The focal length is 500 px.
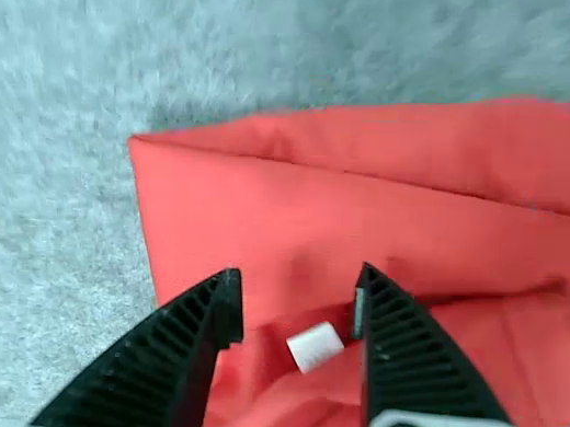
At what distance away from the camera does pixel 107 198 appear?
0.179m

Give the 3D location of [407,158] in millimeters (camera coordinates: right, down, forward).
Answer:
(41, -18, 168)

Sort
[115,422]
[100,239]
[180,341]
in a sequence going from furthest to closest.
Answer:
[100,239]
[180,341]
[115,422]

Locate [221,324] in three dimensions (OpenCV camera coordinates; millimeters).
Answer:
(-15, 26, 119)

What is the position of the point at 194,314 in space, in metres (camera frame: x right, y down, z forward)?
(-0.021, 0.023, 0.114)

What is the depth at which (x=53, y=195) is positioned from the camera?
177mm

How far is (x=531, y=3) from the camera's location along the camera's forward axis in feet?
0.543

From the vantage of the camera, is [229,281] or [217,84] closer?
[229,281]

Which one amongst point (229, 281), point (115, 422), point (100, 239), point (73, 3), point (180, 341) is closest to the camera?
point (115, 422)

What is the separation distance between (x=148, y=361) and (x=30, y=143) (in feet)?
0.370

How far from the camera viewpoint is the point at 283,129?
165 millimetres

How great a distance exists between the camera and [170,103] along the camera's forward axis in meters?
0.169

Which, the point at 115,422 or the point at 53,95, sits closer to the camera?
the point at 115,422

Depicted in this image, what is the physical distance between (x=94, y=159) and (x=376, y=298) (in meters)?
0.113

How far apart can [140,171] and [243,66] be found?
0.050 meters

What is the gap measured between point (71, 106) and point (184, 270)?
0.069 m

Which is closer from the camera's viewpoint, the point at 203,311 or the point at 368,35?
the point at 203,311

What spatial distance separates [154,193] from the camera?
167 millimetres

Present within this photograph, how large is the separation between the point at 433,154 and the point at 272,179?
54 millimetres

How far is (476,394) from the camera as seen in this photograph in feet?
0.284

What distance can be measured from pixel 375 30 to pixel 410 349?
110mm

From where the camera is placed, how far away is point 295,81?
16.9cm

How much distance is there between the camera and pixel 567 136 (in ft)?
0.577
